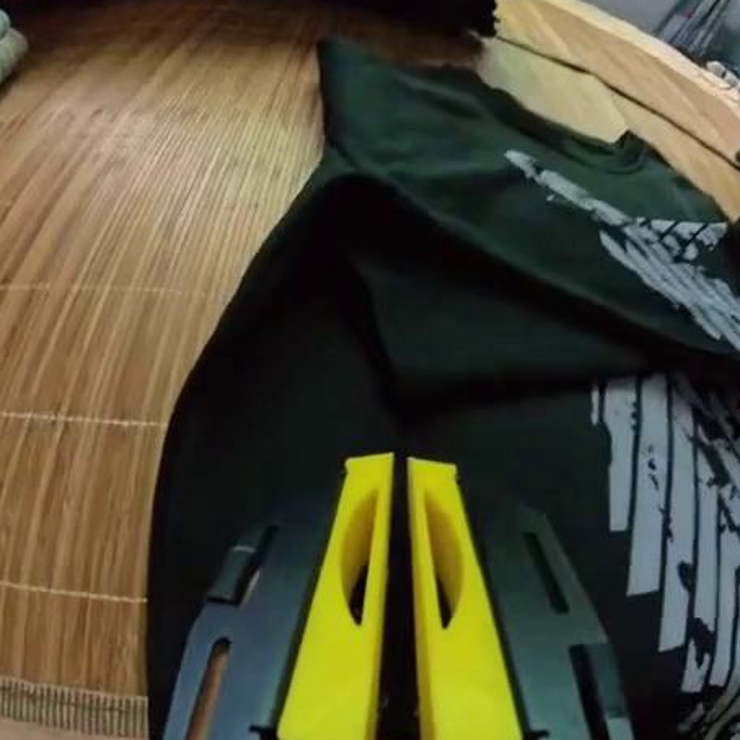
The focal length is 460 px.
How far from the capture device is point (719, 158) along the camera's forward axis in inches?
26.69

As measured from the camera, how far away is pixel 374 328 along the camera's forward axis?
23.0 centimetres

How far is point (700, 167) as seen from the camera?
0.60 metres

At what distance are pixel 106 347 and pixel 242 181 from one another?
14.4 cm

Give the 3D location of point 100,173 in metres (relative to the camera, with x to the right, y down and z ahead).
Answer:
(-0.178, -0.140, 0.272)

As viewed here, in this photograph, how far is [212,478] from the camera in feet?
0.56

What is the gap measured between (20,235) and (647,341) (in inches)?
16.12

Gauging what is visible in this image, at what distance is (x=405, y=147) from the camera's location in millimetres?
336

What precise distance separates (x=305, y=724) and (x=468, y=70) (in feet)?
1.84

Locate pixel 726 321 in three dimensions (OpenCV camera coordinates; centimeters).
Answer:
(30.4, -5.8, 33.0)

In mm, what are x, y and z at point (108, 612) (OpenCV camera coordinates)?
(-102, 86, 141)

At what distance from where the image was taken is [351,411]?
0.670ft

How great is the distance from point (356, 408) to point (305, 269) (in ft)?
0.27

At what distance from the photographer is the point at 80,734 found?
11.4 cm

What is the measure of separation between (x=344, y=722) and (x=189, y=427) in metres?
0.15

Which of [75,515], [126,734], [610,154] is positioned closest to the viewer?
[126,734]

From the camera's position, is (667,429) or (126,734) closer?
(126,734)

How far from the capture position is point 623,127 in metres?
0.55

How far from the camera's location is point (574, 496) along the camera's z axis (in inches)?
8.20

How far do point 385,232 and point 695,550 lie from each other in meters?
0.26

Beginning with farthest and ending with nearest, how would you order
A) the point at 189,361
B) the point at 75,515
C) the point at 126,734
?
1. the point at 189,361
2. the point at 75,515
3. the point at 126,734

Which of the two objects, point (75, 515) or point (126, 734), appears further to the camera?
point (75, 515)
